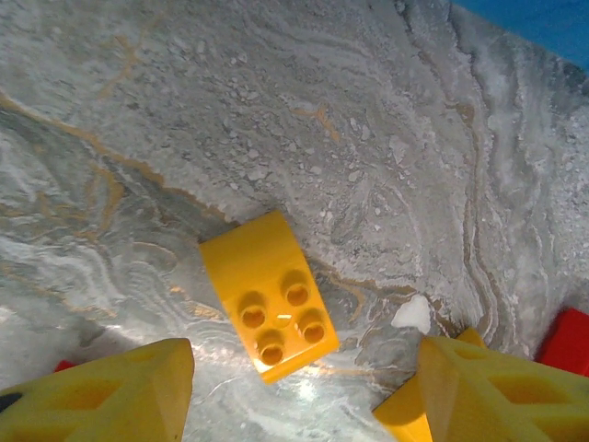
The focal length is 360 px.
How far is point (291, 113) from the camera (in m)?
0.130
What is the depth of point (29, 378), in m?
0.126
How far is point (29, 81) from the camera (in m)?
0.107
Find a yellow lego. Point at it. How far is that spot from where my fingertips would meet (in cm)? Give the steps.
Where the fingertips would meet: at (304, 357), depth ≈ 9.3 cm
Yellow lego: at (264, 285), depth ≈ 12.1 cm
Ahead = object depth − fingertip depth = 12.1 − 9.3 = 2.8 cm
Right of the fingertips ≈ -1.3 cm
Down from the fingertips ≈ -1.3 cm
Distance = √(ahead² + right² + down²) = √(2.8² + (-1.3)² + (-1.3)²) = 3.3 cm
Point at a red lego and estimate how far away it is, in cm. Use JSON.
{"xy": [565, 347], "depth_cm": 18.0}
